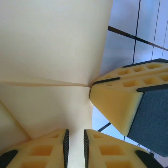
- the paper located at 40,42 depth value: 72 mm
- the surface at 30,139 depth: 77 mm
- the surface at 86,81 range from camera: 112 mm
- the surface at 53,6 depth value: 76 mm
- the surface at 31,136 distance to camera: 77 mm
